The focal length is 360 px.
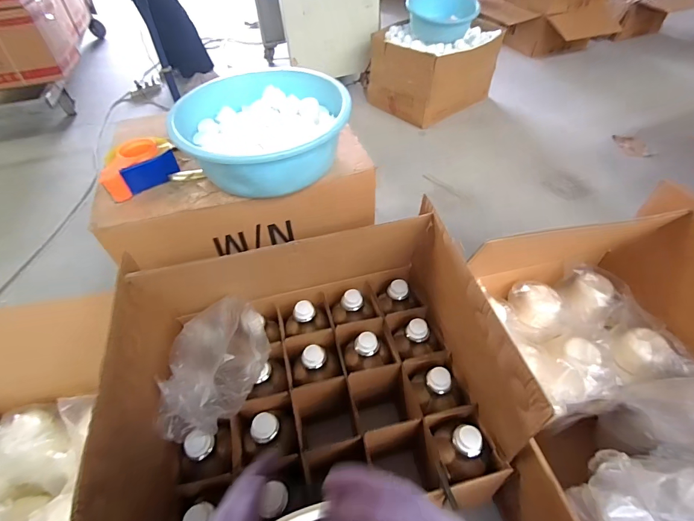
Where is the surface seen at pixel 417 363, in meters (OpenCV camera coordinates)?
(0.146, 0.212, 0.750)

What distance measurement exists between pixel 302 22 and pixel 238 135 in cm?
128.2

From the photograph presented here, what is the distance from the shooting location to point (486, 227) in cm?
133.8

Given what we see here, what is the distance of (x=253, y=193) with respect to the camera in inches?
27.03

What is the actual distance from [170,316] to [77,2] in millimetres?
2318

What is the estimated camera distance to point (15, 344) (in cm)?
78.4

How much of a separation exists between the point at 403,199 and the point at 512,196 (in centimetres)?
39.2

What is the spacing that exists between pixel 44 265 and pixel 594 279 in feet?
5.037

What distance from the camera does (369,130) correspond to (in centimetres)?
172.1

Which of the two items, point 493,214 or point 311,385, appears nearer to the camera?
point 311,385

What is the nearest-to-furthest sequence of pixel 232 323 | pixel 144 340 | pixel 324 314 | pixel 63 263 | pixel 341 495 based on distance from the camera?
1. pixel 341 495
2. pixel 144 340
3. pixel 232 323
4. pixel 324 314
5. pixel 63 263

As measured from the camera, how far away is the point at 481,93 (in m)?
1.865

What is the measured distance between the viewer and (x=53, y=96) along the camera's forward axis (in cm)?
152.3

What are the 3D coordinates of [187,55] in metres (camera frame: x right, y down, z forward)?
(-0.788, -1.012, 1.795)

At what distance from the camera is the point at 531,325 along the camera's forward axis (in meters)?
0.788

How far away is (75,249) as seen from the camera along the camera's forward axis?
4.101 ft

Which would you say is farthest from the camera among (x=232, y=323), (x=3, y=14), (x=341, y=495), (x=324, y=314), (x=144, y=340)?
(x=3, y=14)

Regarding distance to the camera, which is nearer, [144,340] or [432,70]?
[144,340]

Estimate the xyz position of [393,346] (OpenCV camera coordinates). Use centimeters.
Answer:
(10.2, 18.8, 79.6)

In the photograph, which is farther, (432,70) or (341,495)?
(432,70)

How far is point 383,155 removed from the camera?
1.619 m

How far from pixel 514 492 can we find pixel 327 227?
0.629 m

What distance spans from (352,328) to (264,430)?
266 mm
